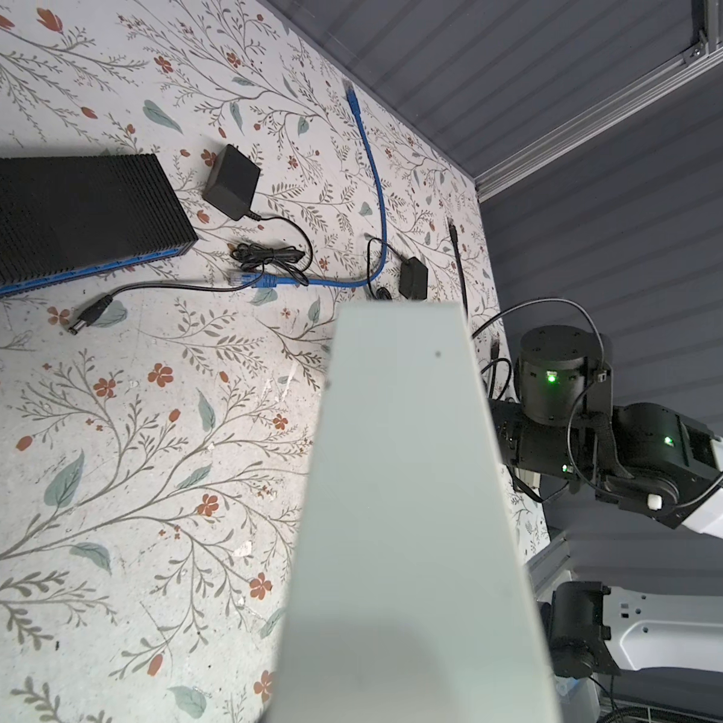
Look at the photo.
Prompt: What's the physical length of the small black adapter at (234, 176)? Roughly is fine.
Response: 5 centimeters

